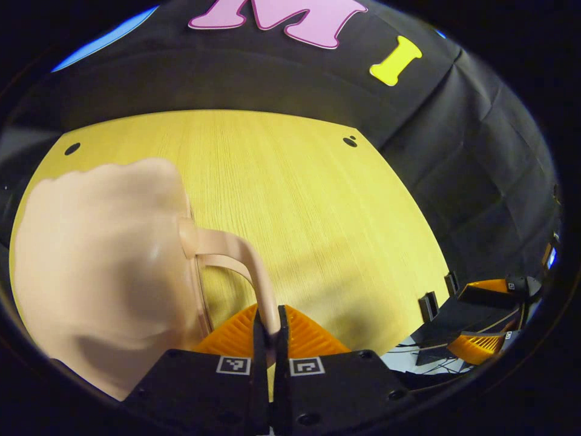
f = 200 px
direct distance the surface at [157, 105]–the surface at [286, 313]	50.3 cm
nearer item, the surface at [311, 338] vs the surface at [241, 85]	The surface at [311, 338]
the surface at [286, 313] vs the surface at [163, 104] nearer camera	The surface at [286, 313]
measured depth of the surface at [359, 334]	21.7 cm
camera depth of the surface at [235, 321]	10.2 cm
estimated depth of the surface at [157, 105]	29.3 cm
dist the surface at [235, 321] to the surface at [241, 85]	47.8 cm
